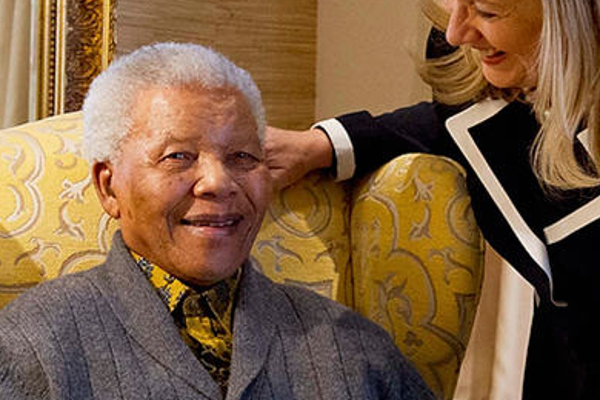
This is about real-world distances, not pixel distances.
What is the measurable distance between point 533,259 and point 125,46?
1244 millimetres

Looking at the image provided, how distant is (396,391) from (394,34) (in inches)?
58.3

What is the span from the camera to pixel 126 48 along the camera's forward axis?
2.74m

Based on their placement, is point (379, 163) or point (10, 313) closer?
point (10, 313)

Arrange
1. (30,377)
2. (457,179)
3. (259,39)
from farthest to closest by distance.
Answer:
(259,39)
(457,179)
(30,377)

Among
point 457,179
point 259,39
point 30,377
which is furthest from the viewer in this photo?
point 259,39

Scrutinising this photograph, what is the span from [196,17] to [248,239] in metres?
1.28

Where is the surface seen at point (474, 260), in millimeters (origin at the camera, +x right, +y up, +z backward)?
(246, -85, -1939)

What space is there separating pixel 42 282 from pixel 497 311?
1162mm

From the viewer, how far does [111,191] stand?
1758mm

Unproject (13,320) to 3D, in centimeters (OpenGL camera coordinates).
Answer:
(-33, -14, -164)

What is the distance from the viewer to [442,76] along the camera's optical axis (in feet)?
6.16

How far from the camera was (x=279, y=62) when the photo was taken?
10.4 ft

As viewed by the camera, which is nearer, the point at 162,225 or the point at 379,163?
the point at 162,225

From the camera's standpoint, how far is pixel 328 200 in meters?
2.03

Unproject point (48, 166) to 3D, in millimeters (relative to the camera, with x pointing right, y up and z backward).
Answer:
(-340, 44, -1916)

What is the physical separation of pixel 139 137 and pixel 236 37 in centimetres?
137

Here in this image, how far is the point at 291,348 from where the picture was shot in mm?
1730

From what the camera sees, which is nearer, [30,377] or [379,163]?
[30,377]

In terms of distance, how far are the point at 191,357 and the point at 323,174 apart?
1.49 ft

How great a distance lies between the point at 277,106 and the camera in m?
3.16

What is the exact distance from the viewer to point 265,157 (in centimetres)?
183

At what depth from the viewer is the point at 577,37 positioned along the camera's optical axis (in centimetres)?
153
